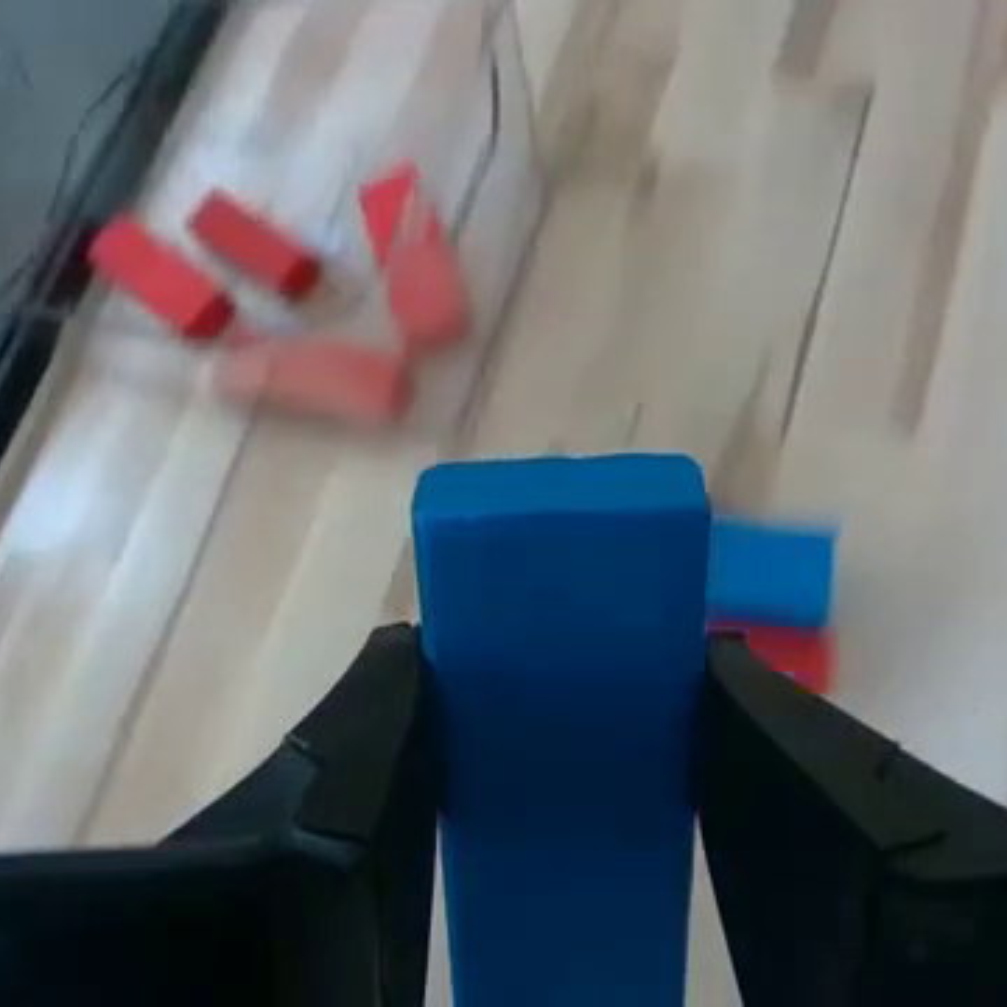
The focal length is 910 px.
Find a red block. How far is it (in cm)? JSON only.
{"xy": [135, 261], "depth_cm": 44.0}
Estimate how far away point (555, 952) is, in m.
0.104
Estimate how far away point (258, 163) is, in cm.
46.6
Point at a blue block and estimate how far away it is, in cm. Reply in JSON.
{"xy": [770, 558], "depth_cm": 28.6}
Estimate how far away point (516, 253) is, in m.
0.395
